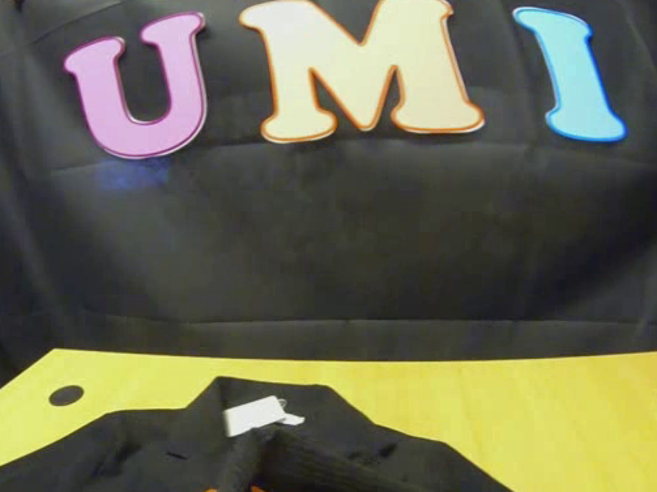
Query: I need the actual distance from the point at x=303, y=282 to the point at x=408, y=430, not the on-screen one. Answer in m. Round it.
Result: 0.41 meters
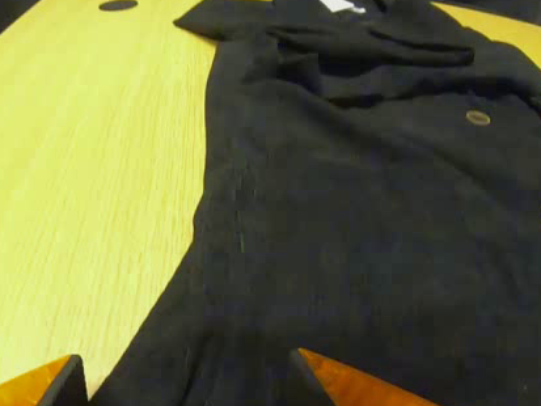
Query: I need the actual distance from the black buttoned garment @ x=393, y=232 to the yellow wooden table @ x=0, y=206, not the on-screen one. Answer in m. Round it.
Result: 0.22 meters
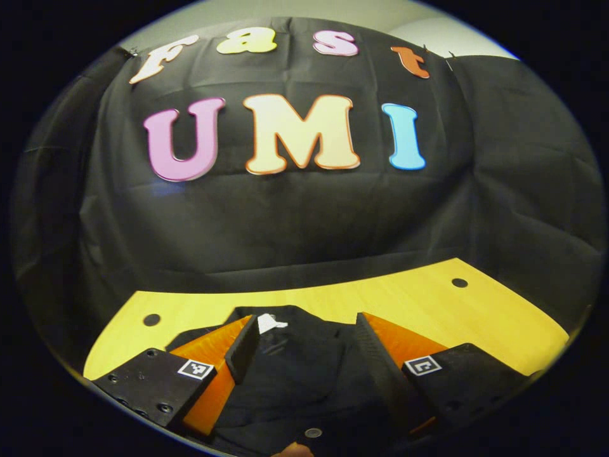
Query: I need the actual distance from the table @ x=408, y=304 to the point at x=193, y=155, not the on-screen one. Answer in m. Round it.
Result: 0.75 meters
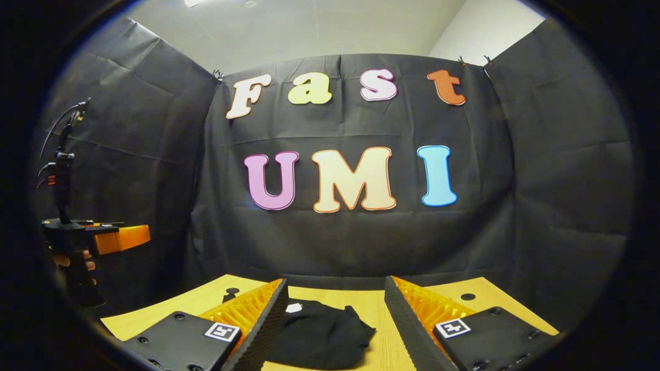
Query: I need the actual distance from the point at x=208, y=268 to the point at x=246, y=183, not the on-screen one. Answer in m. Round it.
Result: 0.58 meters
